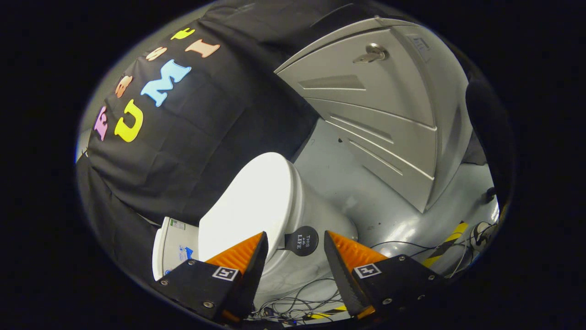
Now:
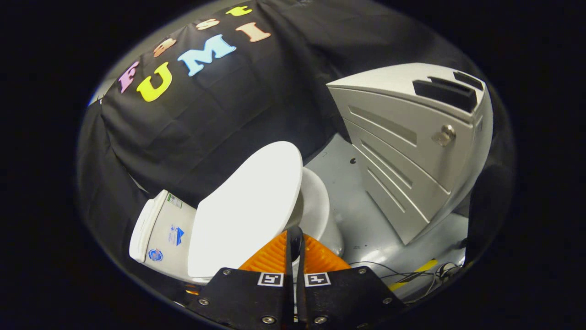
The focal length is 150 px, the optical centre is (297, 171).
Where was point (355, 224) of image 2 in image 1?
[361, 203]
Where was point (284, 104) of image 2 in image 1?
[255, 106]
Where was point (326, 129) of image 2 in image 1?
[306, 118]
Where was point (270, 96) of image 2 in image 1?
[239, 102]
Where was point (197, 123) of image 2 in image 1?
[180, 148]
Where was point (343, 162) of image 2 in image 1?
[332, 144]
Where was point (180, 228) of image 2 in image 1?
[188, 247]
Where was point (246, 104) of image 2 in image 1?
[219, 117]
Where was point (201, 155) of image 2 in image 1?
[194, 177]
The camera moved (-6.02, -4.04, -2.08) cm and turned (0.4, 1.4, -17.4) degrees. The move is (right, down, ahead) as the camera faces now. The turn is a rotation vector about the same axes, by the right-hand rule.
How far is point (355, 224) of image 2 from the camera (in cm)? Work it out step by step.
Same point in image 1: (361, 203)
Lens distortion: too large to triangulate
Estimated depth ≈ 56.2 cm
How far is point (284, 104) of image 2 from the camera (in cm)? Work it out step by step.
Same point in image 1: (255, 106)
Lens distortion: too large to triangulate
Estimated depth ≈ 97.1 cm
